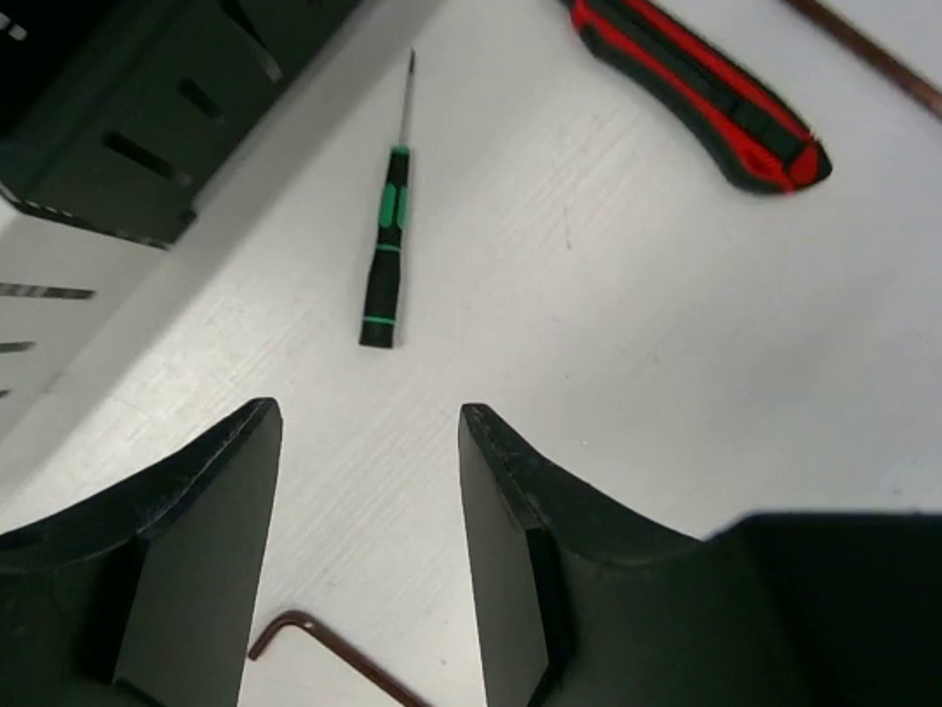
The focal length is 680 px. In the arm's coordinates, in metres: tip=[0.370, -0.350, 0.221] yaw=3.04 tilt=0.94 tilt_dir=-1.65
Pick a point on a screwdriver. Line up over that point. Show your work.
Screwdriver: pixel (385, 276)
Going straight down, the gripper lands at: (395, 394)
Gap right in the image ≈ -0.004 m
Gap up in the image ≈ 0.057 m
Image right, in the arm's axes = (cos(yaw), sin(yaw)) = (cos(3.04), sin(3.04)) = (-0.995, 0.101)
Image up, in the arm's axes = (-sin(yaw), cos(yaw)) = (-0.101, -0.995)
Move = gap right × image right + gap up × image up = -0.004 × (-0.995, 0.101) + 0.057 × (-0.101, -0.995) = (-0.002, -0.057) m
Target = tip + move = (0.370, -0.350) + (-0.002, -0.057) = (0.368, -0.407) m
Distance to move = √((-0.002)² + (-0.057)²) = 0.057 m
Lined up before moving (within 0.02 m)? 0.057 ≥ 0.02, so no
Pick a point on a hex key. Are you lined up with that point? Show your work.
Hex key: pixel (923, 91)
Going straight down, the gripper lands at: (395, 394)
Gap right in the image ≈ 0.247 m
Gap up in the image ≈ 0.142 m
Image right, in the arm's axes = (cos(yaw), sin(yaw)) = (cos(3.04), sin(3.04)) = (-0.995, 0.101)
Image up, in the arm's axes = (-sin(yaw), cos(yaw)) = (-0.101, -0.995)
Move = gap right × image right + gap up × image up = 0.247 × (-0.995, 0.101) + 0.142 × (-0.101, -0.995) = (-0.260, -0.116) m
Target = tip + move = (0.370, -0.350) + (-0.260, -0.116) = (0.110, -0.466) m
Distance to move = √((-0.260)² + (-0.116)²) = 0.285 m
Lined up (within 0.02 m)? 0.285 ≥ 0.02, so no
